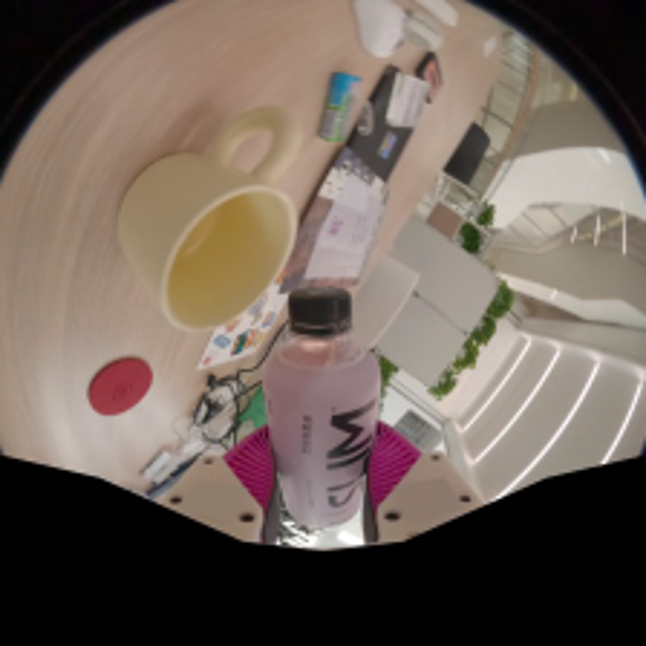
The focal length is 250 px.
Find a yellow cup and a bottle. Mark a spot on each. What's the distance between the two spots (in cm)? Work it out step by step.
Yellow cup: pixel (206, 237), depth: about 17.5 cm
Bottle: pixel (321, 387), depth: about 9.2 cm
Difference in the image plane: about 12.9 cm
Depth difference = 17.5 - 9.2 = 8.3 cm
Distance = sqrt(difference in the image plane^2 + depth difference^2) = sqrt(12.9^2 + 8.3^2) = 15.3 cm
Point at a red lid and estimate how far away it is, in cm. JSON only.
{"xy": [122, 385], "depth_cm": 19.9}
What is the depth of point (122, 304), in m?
0.16
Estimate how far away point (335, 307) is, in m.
0.10
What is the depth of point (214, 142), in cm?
13.6
